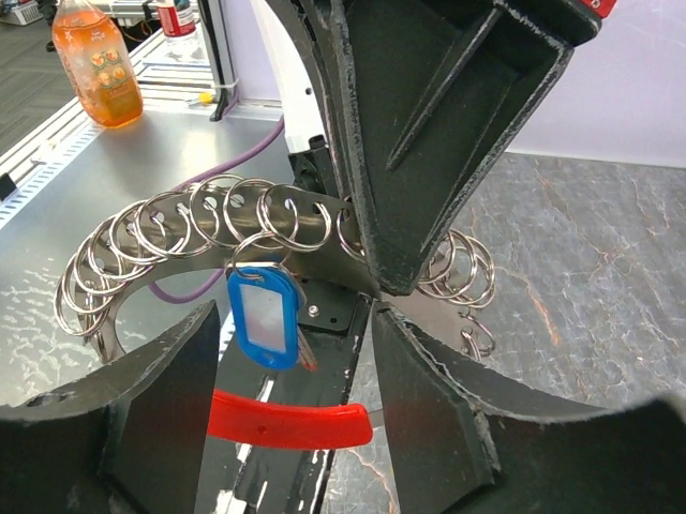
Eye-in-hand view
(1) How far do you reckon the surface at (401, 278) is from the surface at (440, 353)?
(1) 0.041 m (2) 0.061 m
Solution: 1
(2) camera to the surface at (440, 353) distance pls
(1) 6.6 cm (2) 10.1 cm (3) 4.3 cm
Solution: 2
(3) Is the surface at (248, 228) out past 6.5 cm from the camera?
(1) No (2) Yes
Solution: 2
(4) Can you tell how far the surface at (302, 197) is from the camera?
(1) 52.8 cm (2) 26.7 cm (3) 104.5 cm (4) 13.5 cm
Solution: 4
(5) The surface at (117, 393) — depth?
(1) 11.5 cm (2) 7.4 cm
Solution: 2
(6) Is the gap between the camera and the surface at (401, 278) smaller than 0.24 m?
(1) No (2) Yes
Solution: 2
